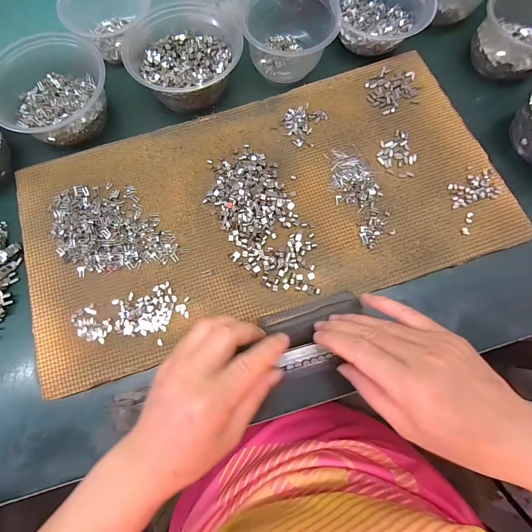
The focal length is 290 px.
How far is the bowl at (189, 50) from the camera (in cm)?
35.6
